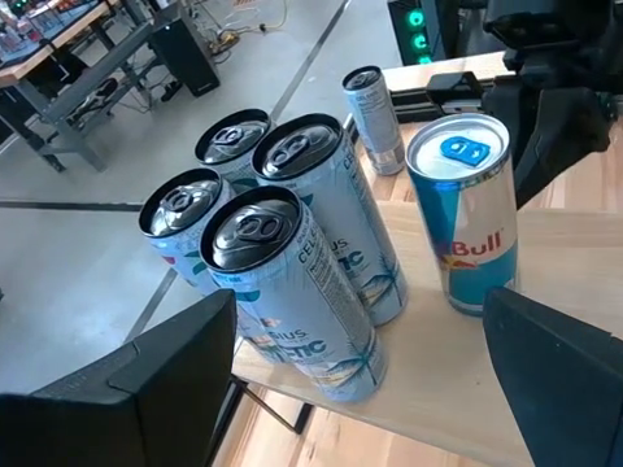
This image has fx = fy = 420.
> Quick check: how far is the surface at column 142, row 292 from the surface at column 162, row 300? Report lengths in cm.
It comes to 18 cm.
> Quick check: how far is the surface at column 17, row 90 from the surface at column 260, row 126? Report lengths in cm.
It comes to 364 cm.
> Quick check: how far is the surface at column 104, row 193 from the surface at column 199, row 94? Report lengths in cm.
It comes to 119 cm.
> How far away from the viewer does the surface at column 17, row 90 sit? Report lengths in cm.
Depth: 307 cm.
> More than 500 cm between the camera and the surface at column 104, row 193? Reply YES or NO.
NO
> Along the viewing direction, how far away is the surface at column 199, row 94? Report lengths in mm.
That's 3565 mm.
